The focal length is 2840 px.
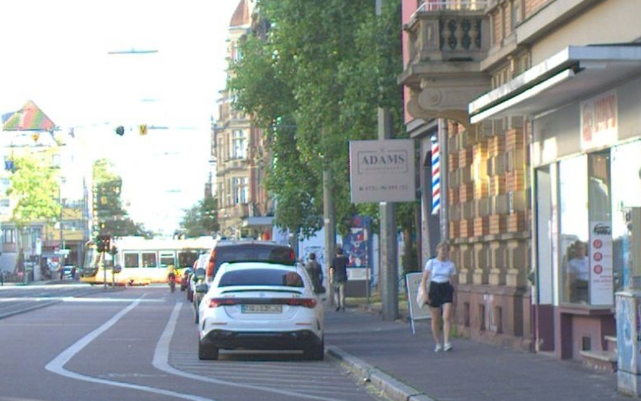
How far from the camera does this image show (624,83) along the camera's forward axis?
109ft

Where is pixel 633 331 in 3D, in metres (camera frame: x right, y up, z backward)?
(3.80, -1.58, -34.64)

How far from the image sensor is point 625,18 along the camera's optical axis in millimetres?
33147

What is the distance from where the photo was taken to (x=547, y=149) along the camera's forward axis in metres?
42.2

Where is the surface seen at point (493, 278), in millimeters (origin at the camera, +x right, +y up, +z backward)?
(2998, -1337, -49313)

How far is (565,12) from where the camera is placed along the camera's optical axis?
37267 mm

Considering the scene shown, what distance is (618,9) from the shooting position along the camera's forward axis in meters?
33.8

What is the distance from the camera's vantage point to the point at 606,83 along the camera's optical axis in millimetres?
33246

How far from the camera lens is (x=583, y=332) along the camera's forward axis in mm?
37438

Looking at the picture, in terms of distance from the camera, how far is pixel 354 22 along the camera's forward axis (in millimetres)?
68811

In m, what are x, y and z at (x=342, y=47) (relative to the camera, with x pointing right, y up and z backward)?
(0.54, 3.68, -69.11)

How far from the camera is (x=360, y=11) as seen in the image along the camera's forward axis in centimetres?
6654
